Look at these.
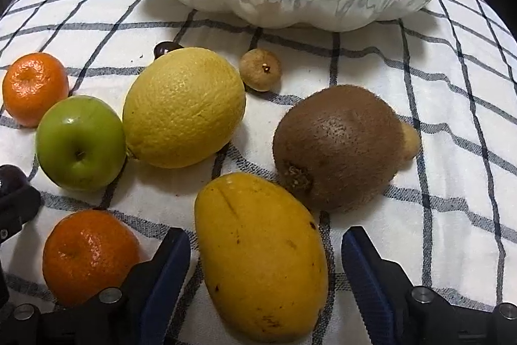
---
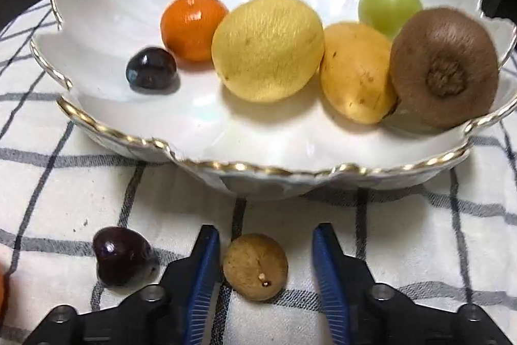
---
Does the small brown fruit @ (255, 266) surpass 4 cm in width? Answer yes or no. No.
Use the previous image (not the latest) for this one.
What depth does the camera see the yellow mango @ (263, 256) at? I'd say 10.5 cm.
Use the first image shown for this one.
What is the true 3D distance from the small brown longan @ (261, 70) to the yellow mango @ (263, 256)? Close to 11.0 cm.
